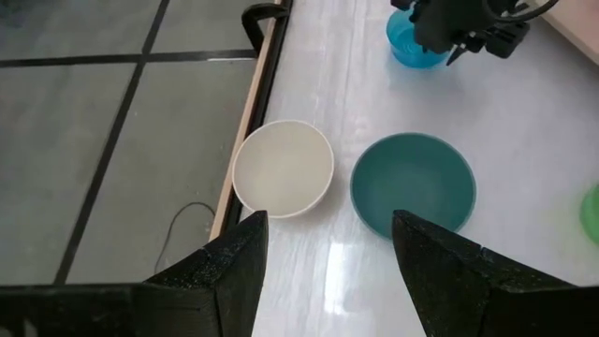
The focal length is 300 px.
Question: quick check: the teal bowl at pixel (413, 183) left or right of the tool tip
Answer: It's right for the teal bowl at pixel (413, 183).

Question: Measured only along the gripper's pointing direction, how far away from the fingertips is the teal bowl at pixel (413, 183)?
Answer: Around 32.1 cm to go.

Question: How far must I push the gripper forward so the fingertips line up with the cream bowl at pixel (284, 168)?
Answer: 37.0 cm or so.

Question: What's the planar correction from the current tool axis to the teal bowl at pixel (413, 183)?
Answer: It's 15.3 cm to the right and 11.3 cm down.

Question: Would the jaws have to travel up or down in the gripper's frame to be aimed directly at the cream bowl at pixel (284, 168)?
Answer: It's down in the gripper's frame.

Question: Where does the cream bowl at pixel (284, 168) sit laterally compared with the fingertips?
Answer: Best guess: 4.2 cm to the left.

